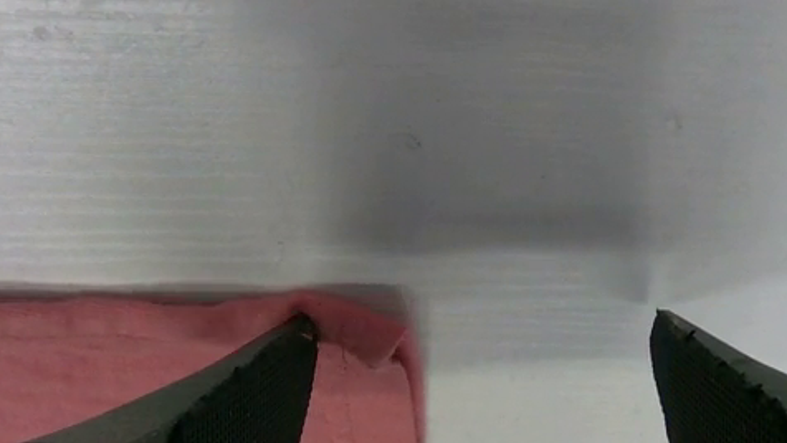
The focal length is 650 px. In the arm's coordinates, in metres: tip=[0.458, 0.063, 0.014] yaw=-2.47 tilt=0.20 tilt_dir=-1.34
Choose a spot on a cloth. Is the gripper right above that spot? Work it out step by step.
Cloth: pixel (33, 366)
Going straight down, the gripper lands at: (482, 299)
Error right in the picture: about -0.107 m
Error up in the picture: about -0.012 m
Picture right, in the arm's axes = (cos(yaw), sin(yaw)) = (cos(-2.47), sin(-2.47)) = (-0.783, -0.622)
Picture up, in the arm's axes = (-sin(yaw), cos(yaw)) = (0.622, -0.783)
Move = error right * picture right + error up * picture up = -0.107 * (-0.783, -0.622) + (-0.012) * (0.622, -0.783) = (0.076, 0.076) m
Goal = tip + move = (0.458, 0.063) + (0.076, 0.076) = (0.534, 0.139) m
Length of the move = sqrt(0.076^2 + 0.076^2) = 0.107 m
Lined up (within 0.02 m)? 0.107 >= 0.02, so no
